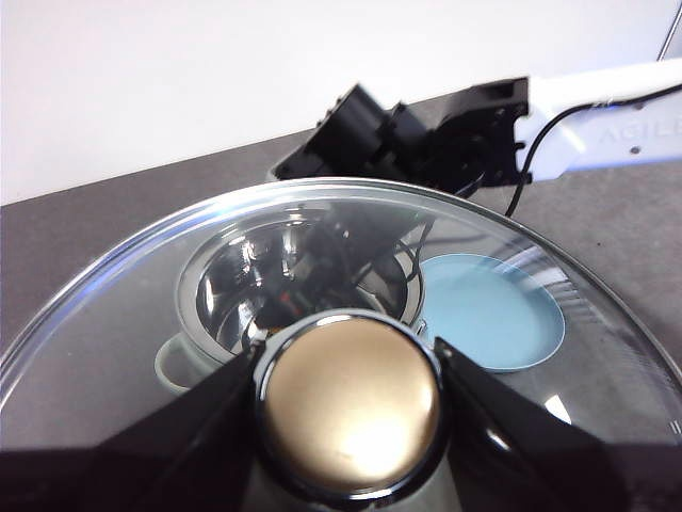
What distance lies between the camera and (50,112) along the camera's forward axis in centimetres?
72.0

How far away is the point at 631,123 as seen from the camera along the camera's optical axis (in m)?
0.34

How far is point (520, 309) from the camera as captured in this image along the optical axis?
0.61 m

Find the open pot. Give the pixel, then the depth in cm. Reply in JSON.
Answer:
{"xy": [220, 282], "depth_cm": 21.4}

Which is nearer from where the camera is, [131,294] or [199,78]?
[131,294]

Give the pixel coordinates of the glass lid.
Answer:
(128, 321)

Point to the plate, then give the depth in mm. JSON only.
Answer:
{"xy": [491, 321], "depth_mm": 602}

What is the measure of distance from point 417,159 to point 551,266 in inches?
8.16

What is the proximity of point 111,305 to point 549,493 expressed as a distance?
17.1 centimetres

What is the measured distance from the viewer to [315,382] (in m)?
0.10

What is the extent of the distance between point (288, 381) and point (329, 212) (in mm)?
117

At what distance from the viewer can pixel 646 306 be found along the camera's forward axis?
63.6 centimetres

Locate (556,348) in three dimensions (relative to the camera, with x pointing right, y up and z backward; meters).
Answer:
(0.245, -0.108, -0.574)

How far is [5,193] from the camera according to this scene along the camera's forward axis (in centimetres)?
75.5

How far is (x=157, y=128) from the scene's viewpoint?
82.3 centimetres

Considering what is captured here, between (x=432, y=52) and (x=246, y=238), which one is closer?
(x=246, y=238)

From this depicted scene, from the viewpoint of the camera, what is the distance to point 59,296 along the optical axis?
173mm

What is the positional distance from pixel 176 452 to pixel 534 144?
1.117ft

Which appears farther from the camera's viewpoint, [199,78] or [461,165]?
[199,78]

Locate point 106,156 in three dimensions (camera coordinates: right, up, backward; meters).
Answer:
(-0.402, 0.166, -0.805)
